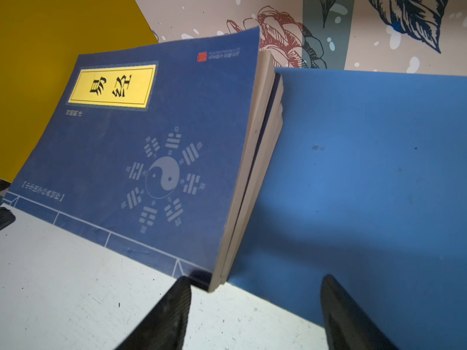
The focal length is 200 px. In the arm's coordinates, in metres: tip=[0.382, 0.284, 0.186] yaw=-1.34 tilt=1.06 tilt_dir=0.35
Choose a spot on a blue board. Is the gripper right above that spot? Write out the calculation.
Blue board: at (396, 203)
Spot straight below the gripper: (264, 289)
Error right in the image ≈ 0.087 m
Error up in the image ≈ 0.043 m
Image right, in the arm's axes = (cos(yaw), sin(yaw)) = (cos(-1.34), sin(-1.34)) = (0.229, -0.973)
Image up, in the arm's axes = (-sin(yaw), cos(yaw)) = (0.973, 0.229)
Move = error right * image right + error up * image up = 0.087 * (0.229, -0.973) + 0.043 * (0.973, 0.229) = (0.062, -0.075) m
Goal = tip + move = (0.382, 0.284) + (0.062, -0.075) = (0.444, 0.209) m
Length of the move = sqrt(0.062^2 + (-0.075)^2) = 0.097 m
Lined up (within 0.02 m)? 0.097 >= 0.02, so no
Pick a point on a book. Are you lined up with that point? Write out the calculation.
Book: at (143, 170)
Spot straight below the gripper: (264, 289)
Error right in the image ≈ -0.073 m
Error up in the image ≈ 0.062 m
Image right, in the arm's axes = (cos(yaw), sin(yaw)) = (cos(-1.34), sin(-1.34)) = (0.229, -0.973)
Image up, in the arm's axes = (-sin(yaw), cos(yaw)) = (0.973, 0.229)
Move = error right * image right + error up * image up = -0.073 * (0.229, -0.973) + 0.062 * (0.973, 0.229) = (0.044, 0.085) m
Goal = tip + move = (0.382, 0.284) + (0.044, 0.085) = (0.426, 0.369) m
Length of the move = sqrt(0.044^2 + 0.085^2) = 0.096 m
Lined up (within 0.02 m)? 0.096 >= 0.02, so no
